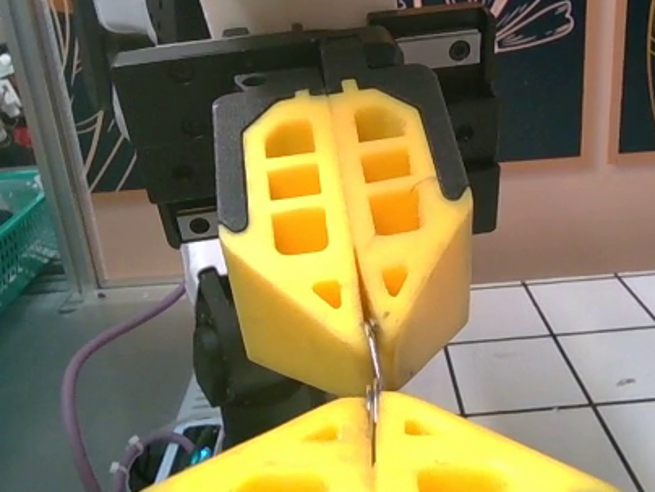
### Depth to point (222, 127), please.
0.142m.

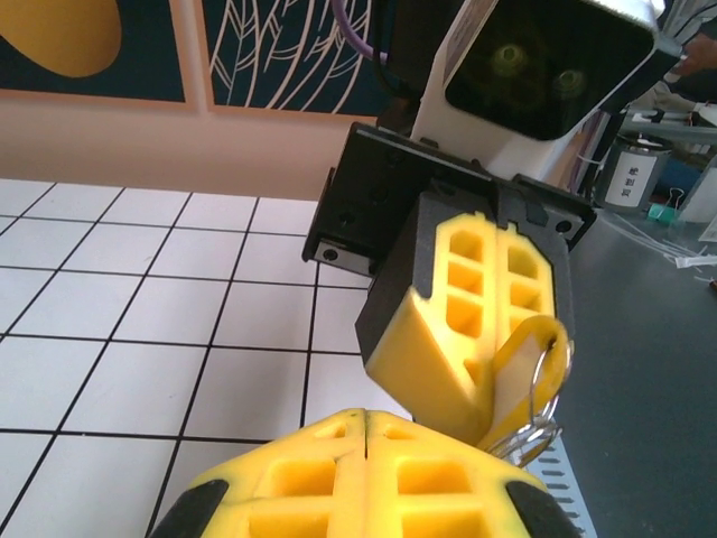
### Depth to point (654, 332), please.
0.507m.

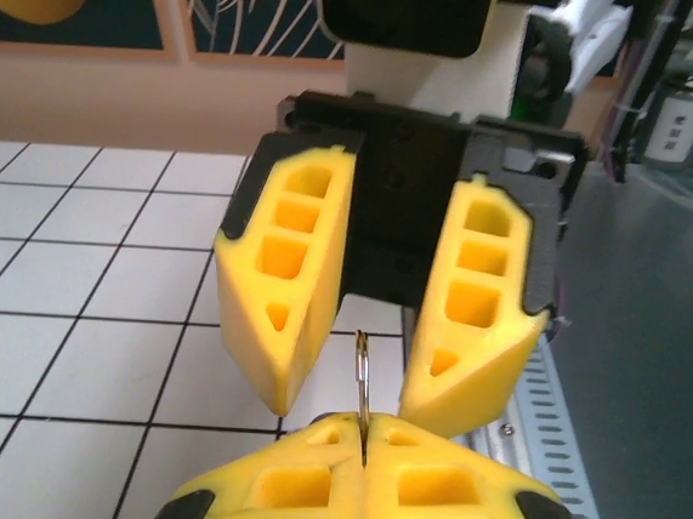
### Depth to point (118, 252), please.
0.505m.

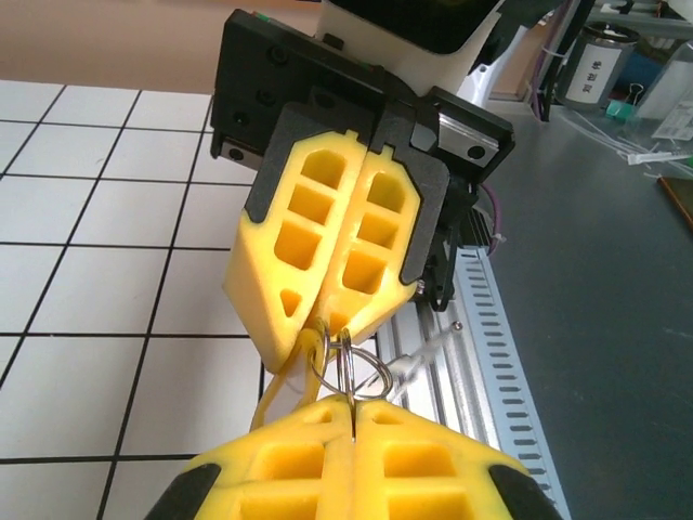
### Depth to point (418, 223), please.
0.121m.

